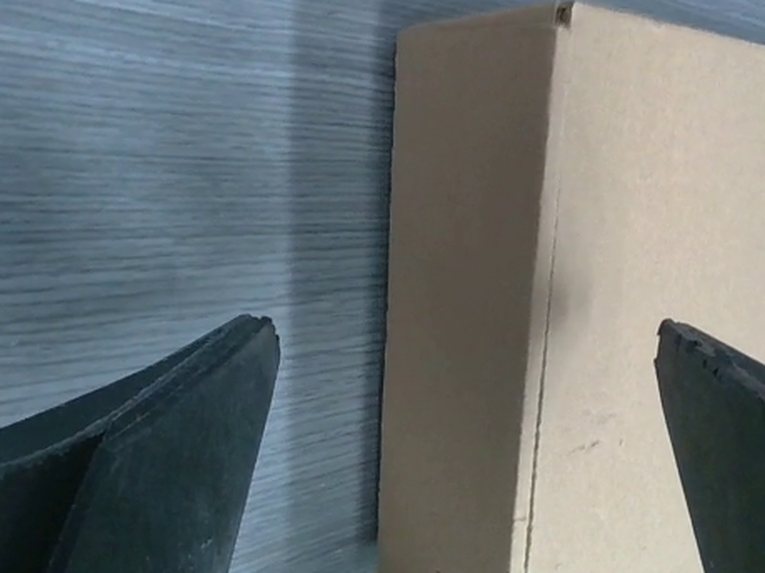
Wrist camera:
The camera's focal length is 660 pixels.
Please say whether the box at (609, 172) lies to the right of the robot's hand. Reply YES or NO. YES
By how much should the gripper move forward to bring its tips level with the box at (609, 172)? 4.0 cm
